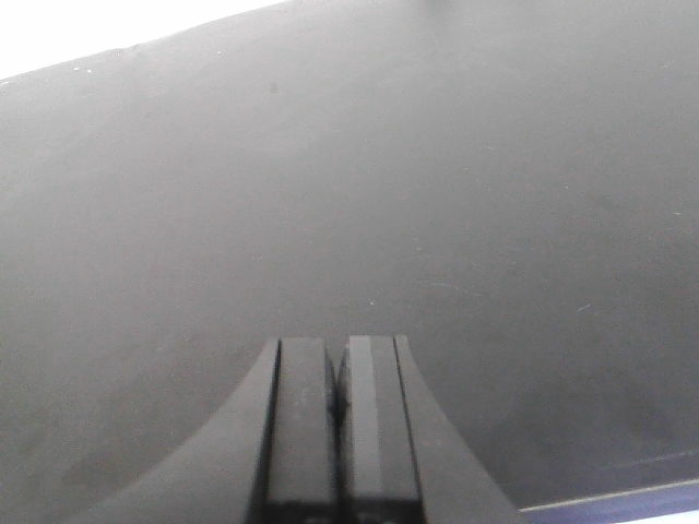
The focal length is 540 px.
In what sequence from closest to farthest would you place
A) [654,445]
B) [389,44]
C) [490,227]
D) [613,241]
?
1. [654,445]
2. [613,241]
3. [490,227]
4. [389,44]

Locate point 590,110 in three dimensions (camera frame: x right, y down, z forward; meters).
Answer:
(0.181, -0.091, 0.388)

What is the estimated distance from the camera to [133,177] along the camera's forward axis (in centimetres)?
47.3

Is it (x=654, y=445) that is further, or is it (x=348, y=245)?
(x=348, y=245)

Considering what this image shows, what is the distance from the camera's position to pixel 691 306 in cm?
24.4

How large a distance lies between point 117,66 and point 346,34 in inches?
12.80

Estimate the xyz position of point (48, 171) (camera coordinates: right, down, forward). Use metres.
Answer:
(-0.279, -0.064, 0.525)

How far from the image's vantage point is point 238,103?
1.799 ft

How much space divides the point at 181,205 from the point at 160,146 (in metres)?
0.122

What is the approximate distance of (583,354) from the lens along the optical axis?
23.8 cm

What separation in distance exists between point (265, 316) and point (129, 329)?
85 mm

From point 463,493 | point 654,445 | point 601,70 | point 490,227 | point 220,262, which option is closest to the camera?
point 463,493

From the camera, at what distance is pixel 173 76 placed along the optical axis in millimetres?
658

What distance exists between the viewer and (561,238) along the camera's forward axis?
0.295 meters

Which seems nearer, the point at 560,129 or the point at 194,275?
the point at 194,275

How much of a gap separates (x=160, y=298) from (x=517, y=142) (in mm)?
261

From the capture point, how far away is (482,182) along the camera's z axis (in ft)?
1.149

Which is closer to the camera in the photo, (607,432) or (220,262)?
(607,432)

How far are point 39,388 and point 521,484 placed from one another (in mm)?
250

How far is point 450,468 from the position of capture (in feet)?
0.247

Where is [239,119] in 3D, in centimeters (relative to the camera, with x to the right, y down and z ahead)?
(-9.3, -11.4, 51.6)

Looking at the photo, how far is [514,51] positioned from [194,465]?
1.644 feet

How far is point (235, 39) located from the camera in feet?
2.337
